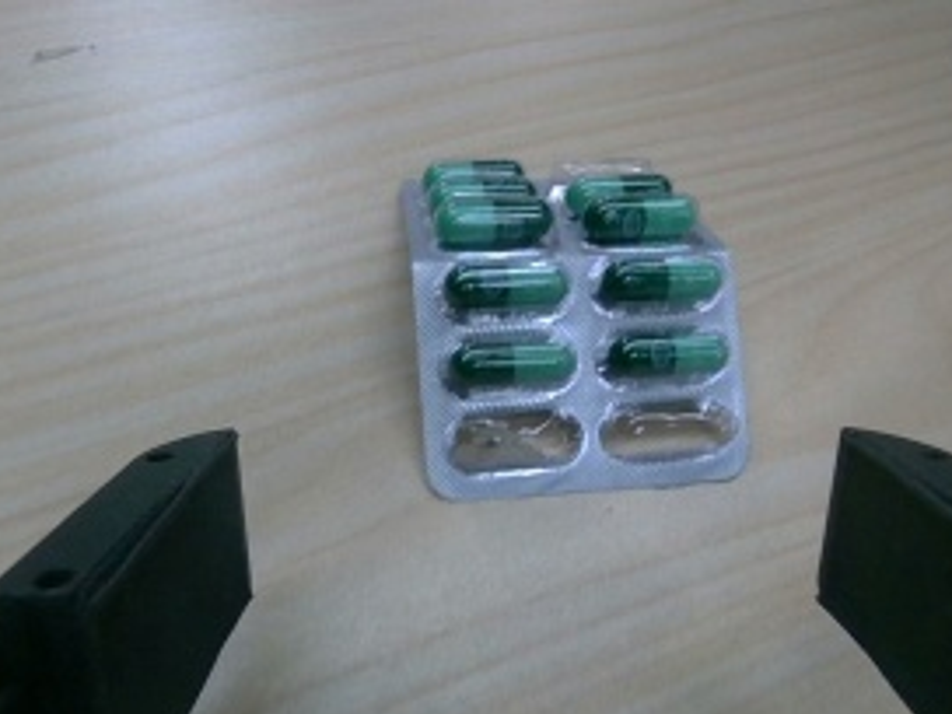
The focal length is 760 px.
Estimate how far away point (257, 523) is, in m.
0.123
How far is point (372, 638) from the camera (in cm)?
11.5
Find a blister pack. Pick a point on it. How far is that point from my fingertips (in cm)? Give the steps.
Where the fingertips would meet: at (544, 470), depth ≈ 11.4 cm
Blister pack: at (575, 285), depth ≈ 13.2 cm
Ahead = object depth - fingertip depth = 13.2 - 11.4 = 1.8 cm
Right of the fingertips ≈ 0.7 cm
Down from the fingertips ≈ -3.1 cm
Distance = √(ahead² + right² + down²) = √(1.8² + 0.7² + (-3.1)²) = 3.7 cm
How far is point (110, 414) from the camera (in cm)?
13.1
